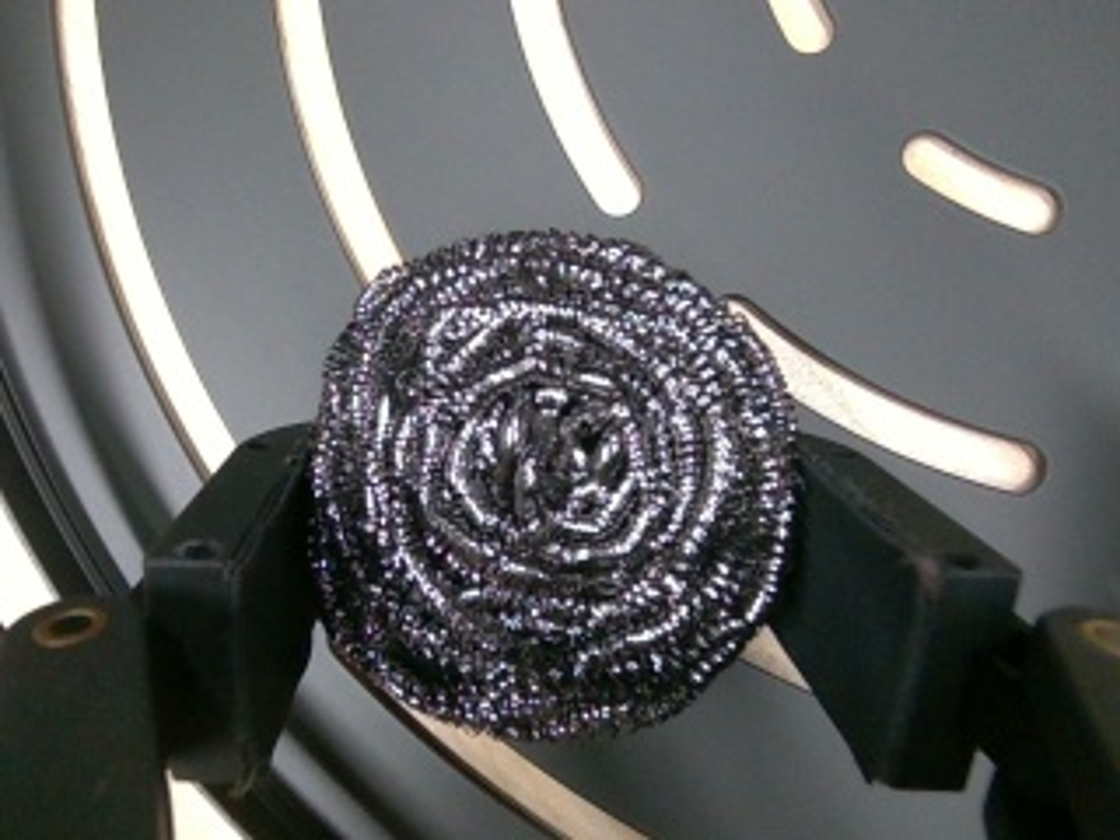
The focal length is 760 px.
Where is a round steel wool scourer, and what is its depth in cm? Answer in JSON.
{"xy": [554, 460], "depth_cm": 6.7}
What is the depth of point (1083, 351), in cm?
11.6
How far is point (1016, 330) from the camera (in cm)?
11.8
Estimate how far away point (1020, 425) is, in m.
0.117
